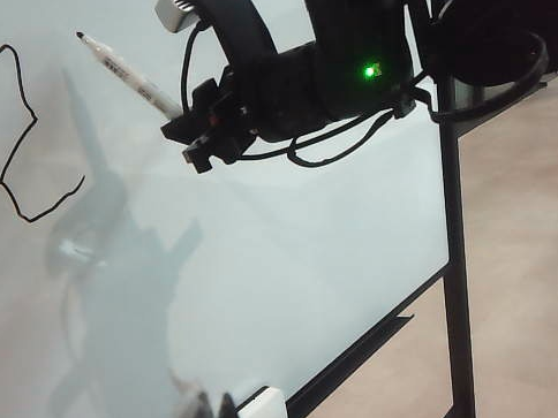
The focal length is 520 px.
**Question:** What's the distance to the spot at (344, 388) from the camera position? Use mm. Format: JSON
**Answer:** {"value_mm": 1728}

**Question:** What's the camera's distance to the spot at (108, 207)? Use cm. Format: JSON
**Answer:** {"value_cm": 49.0}

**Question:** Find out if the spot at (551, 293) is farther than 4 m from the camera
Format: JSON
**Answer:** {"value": false}

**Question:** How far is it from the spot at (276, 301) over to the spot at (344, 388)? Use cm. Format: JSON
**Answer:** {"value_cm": 117.4}

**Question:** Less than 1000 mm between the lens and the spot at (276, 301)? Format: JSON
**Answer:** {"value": true}

